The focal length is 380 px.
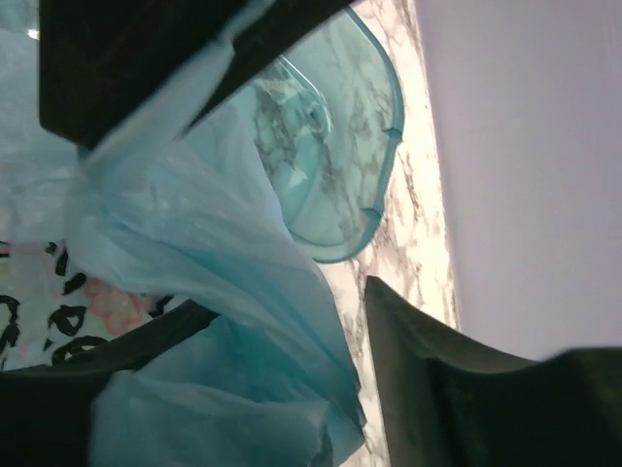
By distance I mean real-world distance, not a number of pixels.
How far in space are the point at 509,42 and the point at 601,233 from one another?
11.04 inches

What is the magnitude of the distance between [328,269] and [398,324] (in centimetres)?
33.5

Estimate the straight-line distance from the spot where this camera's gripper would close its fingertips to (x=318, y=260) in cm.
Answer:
16.7

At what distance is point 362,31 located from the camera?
0.382m

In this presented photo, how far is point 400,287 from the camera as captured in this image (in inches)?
20.11

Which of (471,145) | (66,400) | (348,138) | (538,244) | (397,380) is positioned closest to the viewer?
(66,400)

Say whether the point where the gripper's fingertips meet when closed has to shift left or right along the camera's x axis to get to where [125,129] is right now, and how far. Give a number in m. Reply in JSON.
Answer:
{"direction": "left", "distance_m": 0.024}

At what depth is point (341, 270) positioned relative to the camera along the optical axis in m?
0.444

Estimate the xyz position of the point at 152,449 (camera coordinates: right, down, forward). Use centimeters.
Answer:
(-3.1, 4.1, 7.3)

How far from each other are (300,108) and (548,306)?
0.415 meters

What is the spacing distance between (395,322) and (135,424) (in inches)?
2.41

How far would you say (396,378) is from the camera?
94 mm

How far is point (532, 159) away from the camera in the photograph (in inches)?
20.00

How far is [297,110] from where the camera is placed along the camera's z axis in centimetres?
42.6

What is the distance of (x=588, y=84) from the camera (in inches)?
17.84

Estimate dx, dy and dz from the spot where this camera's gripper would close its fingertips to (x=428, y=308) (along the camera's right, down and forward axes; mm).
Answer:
(171, 86, 399)

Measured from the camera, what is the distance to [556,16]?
47.3cm

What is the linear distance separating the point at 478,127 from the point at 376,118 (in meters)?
0.165

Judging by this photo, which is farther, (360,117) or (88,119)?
(360,117)

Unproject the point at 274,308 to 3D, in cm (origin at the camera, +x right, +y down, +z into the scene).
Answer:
(-1.0, 1.8, 9.6)

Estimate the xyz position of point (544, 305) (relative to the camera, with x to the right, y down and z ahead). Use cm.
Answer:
(31.3, 9.5, 51.2)

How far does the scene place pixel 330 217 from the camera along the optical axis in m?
0.442

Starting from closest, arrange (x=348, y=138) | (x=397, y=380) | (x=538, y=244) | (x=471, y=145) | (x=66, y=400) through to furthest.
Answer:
(x=66, y=400) < (x=397, y=380) < (x=348, y=138) < (x=538, y=244) < (x=471, y=145)

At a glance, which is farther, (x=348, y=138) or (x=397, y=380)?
(x=348, y=138)

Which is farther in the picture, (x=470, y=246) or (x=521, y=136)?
(x=470, y=246)

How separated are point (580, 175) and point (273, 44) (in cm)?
53.4

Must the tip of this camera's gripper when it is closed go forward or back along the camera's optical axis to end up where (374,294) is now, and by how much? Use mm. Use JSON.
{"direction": "back", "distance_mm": 24}
